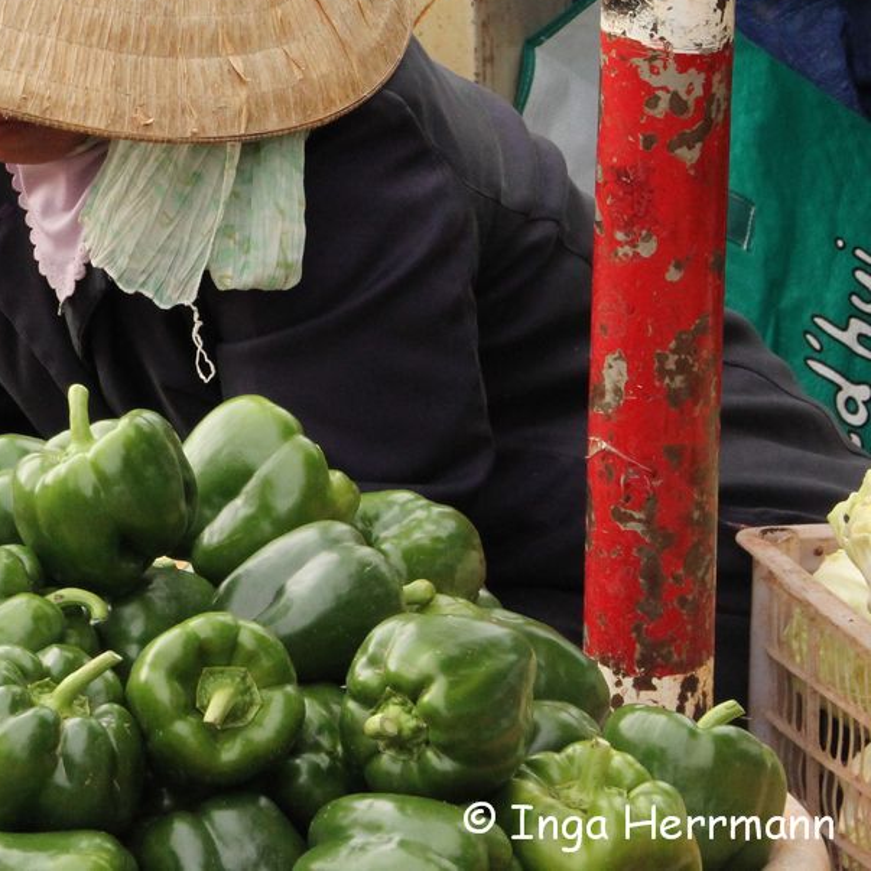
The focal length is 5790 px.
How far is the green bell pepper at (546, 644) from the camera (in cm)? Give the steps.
Endpoints: (407, 583), (604, 720)
Physical size: about 10.7 cm
Size in the image = sqrt((604 - 407)^2 + (720 - 583)^2) = 240 px
Distance = focal length * physical size / size in the image = 5790 * 10.7 / 240 = 258.1 cm
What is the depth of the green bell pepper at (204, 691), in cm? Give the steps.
Endpoints: (212, 612), (212, 792)
Physical size: about 7.8 cm
Size in the image = 792 - 612 = 180 px
Distance = focal length * physical size / size in the image = 5790 * 7.8 / 180 = 250.9 cm
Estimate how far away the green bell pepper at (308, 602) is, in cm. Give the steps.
Endpoints: (227, 577), (344, 679)
Physical size: about 6.8 cm
Size in the image = sqrt((344 - 227)^2 + (679 - 577)^2) = 155 px
Distance = focal length * physical size / size in the image = 5790 * 6.8 / 155 = 254.0 cm
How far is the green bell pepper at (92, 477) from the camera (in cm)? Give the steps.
Endpoints: (82, 385), (83, 588)
Physical size: about 9.0 cm
Size in the image = sqrt((83 - 82)^2 + (588 - 385)^2) = 203 px
Distance = focal length * physical size / size in the image = 5790 * 9.0 / 203 = 256.7 cm
